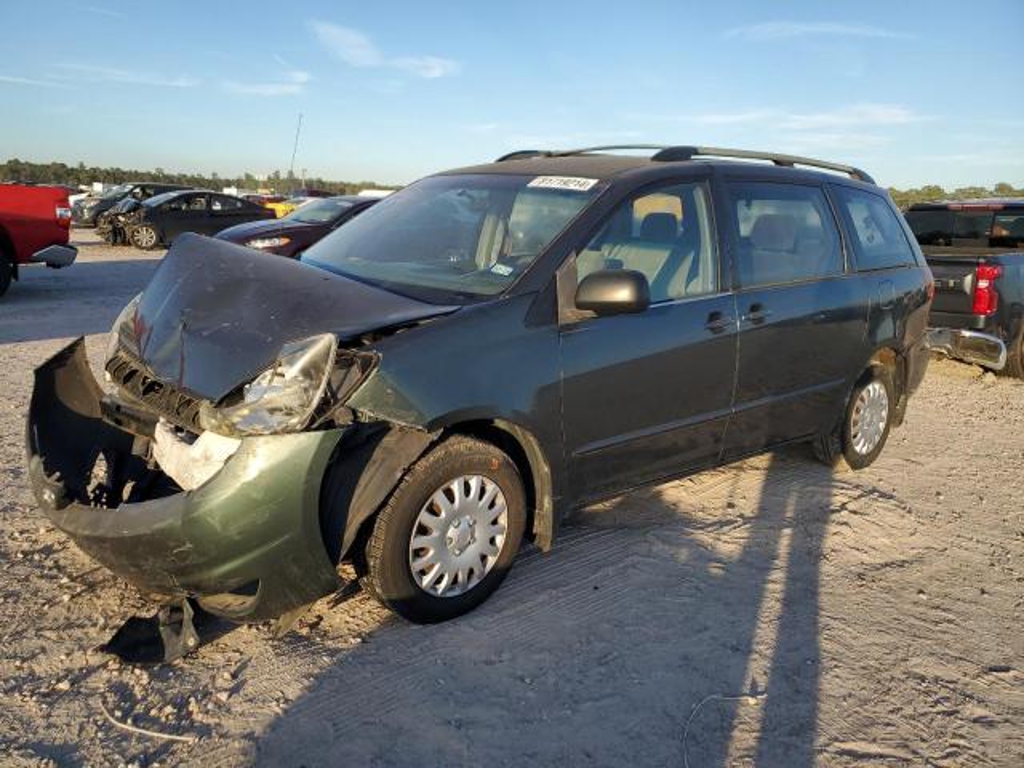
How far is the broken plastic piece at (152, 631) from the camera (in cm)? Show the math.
Edges: (100, 650), (197, 615)
Physical span ~ 37.3 cm
Span in the image = sqrt((197 - 100)**2 + (650 - 615)**2) = 103 px
Focal length ~ 830 px
Depth = focal length * physical span / span in the image = 830 * 37.3 / 103 = 300.6 cm
